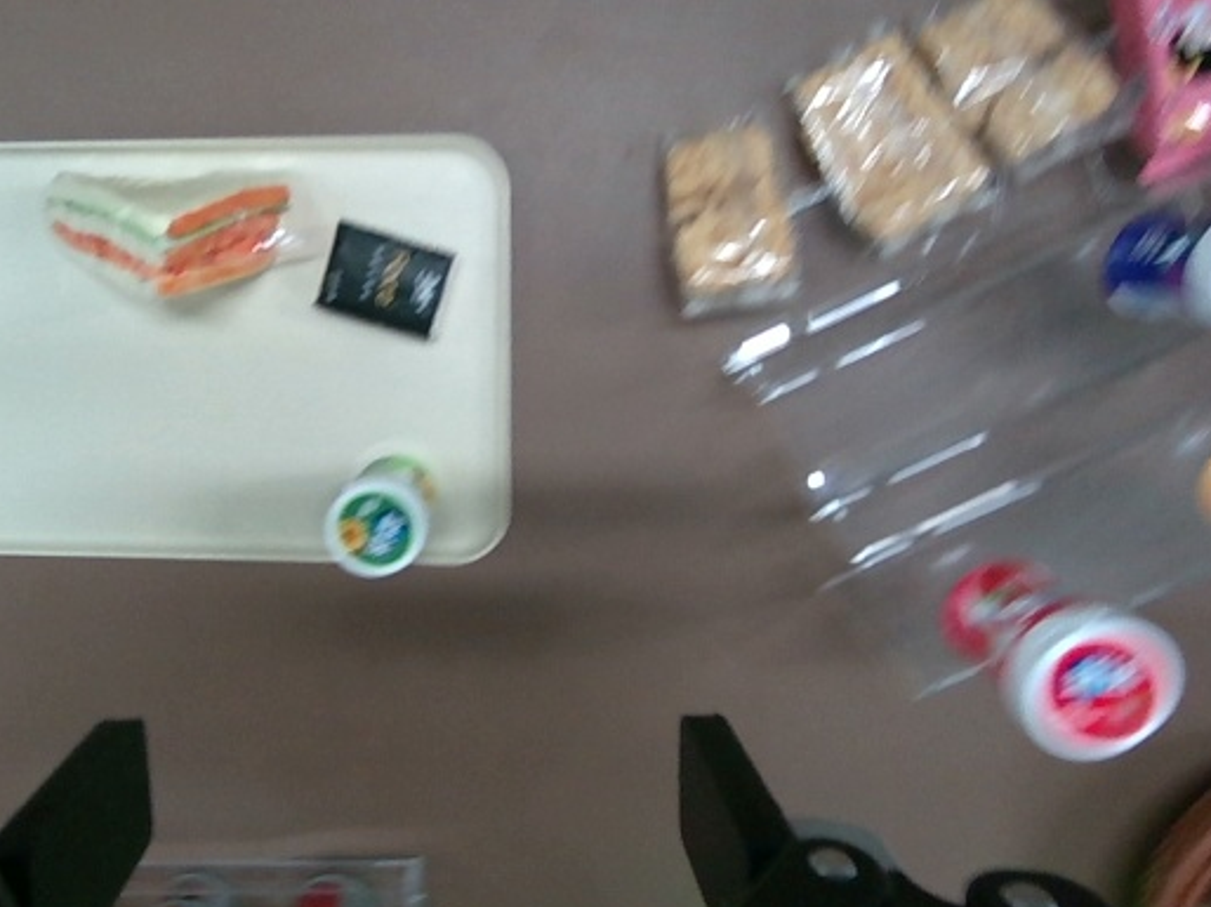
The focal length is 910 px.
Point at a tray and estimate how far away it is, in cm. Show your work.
Location: (104, 422)
Opposite edges: (209, 142), (209, 557)
Apparent size = 557 - 142 = 415 px
Real size ≈ 26.7 cm
Depth = focal length * real size / apparent size = 910 * 26.7 / 415 = 58.5 cm
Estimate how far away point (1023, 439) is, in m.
0.558
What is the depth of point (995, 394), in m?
0.555
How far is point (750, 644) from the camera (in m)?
0.590
